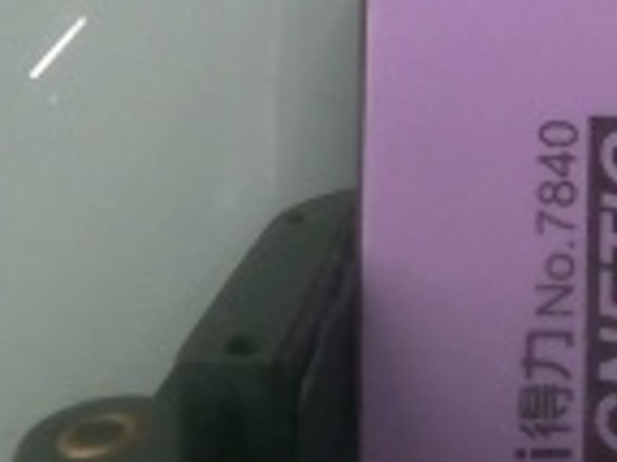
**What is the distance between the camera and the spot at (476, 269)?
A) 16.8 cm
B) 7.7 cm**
B

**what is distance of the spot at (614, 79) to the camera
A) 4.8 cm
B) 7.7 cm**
B

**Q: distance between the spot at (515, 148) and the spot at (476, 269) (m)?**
0.011 m

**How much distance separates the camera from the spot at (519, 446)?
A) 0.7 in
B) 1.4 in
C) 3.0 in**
C

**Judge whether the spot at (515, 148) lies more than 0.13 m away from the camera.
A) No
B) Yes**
A

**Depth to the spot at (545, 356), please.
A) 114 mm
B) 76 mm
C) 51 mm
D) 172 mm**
B

